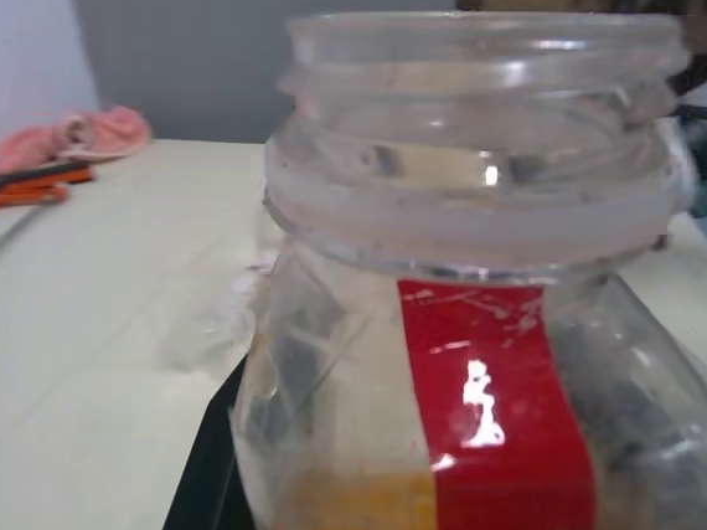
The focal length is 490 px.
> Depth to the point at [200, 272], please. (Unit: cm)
38.0
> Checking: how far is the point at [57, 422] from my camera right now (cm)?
25.5
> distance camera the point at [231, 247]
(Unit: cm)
41.4
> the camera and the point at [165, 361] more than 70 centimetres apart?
No.
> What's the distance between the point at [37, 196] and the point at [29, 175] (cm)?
5.6
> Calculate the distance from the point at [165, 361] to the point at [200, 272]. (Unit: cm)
10.4
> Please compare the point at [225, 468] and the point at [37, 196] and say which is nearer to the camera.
point at [225, 468]
